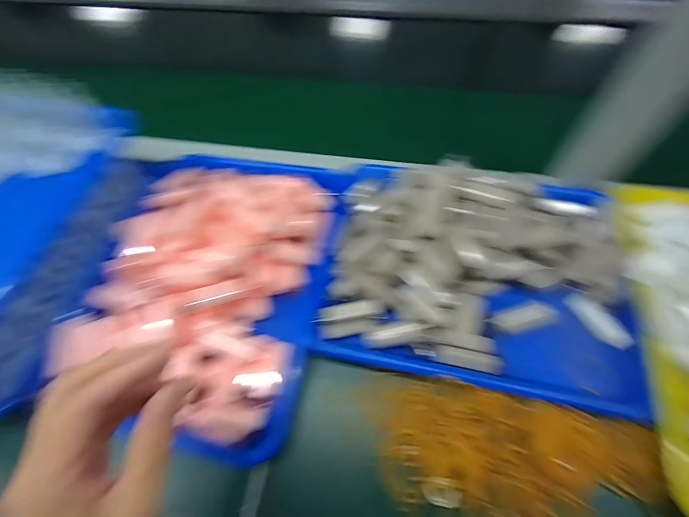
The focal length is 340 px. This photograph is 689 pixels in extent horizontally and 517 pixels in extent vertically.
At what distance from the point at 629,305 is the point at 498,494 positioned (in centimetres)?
21.6

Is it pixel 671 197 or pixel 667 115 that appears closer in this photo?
pixel 671 197

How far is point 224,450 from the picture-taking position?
0.299 meters

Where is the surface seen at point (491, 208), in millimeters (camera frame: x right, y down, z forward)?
(157, -54, 358)

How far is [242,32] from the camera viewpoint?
3.514 ft

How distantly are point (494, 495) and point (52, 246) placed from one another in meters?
0.504

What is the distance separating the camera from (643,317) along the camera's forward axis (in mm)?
322

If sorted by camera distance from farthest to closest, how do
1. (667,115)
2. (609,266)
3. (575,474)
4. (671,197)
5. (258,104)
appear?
(258,104) > (667,115) > (671,197) > (609,266) > (575,474)

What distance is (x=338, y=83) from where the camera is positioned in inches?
45.00

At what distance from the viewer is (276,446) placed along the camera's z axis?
299 millimetres

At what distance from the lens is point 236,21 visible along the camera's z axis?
1046mm

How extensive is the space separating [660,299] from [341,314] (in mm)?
311

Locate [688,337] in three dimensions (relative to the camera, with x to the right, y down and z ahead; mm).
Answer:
(318, 73, 310)

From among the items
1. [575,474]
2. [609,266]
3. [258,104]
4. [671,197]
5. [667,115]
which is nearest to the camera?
[575,474]

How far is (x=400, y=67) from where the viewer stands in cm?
104.6

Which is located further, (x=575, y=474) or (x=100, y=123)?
(x=100, y=123)

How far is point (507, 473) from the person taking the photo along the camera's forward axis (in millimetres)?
283

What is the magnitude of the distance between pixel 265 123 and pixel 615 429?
1.199 metres

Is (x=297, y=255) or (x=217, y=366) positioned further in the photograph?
(x=297, y=255)

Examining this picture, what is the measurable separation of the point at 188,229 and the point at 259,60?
100.3 centimetres

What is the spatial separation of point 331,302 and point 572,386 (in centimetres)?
23.7

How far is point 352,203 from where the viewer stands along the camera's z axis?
0.398m

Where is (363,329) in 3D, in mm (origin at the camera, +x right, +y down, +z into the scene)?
(20, 72, 342)
